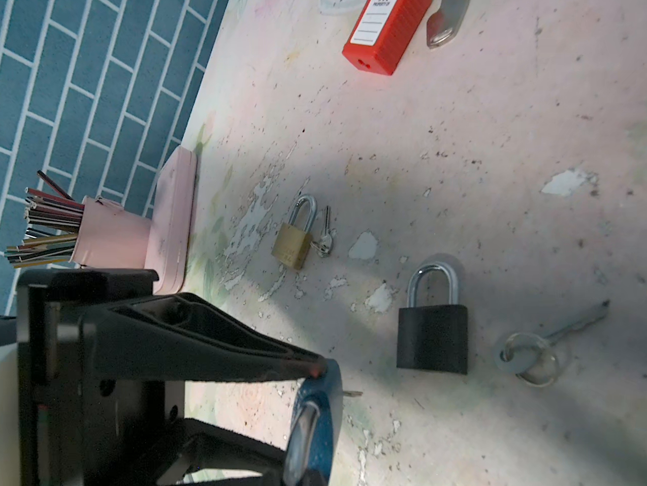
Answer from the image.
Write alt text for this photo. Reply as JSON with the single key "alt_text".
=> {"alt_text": "A robot gripper holds a blue object above a worn, speckled surface with padlocks and keys lying on it, beside a tiled wall."}
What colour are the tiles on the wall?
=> The wall tiles are blue.
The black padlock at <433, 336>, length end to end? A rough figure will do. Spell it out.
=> Five centimetres.
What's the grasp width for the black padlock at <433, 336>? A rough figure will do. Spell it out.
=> Three centimetres.
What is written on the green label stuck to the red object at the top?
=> The label is white, not green, and its text is too small to read.
